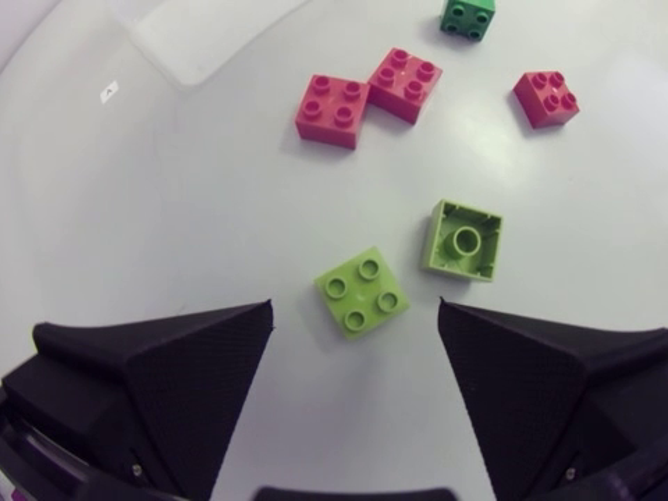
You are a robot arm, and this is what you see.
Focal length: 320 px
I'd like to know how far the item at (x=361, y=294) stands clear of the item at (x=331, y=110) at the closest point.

Around 5.2 cm.

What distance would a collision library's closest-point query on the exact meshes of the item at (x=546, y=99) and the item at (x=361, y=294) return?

Around 12.6 cm.

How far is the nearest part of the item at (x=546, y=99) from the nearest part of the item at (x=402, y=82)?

Around 5.5 cm.

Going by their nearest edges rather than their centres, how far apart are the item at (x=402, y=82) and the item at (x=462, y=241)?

Around 4.6 cm.

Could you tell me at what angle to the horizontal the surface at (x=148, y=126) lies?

Around 0°.

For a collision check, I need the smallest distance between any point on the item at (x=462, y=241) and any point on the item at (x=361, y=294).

Around 1.3 cm.

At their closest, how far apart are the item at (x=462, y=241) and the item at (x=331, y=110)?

Around 5.0 cm.

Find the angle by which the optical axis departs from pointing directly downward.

Around 7°.

